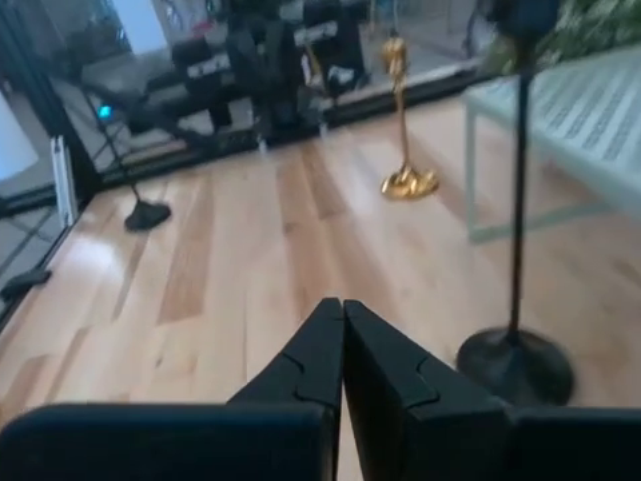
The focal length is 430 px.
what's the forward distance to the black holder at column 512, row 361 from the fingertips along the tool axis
About 11.9 centimetres, forward only.

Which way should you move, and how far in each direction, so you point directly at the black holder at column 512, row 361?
You'd go 11.4 centimetres right and 10.0 centimetres down.

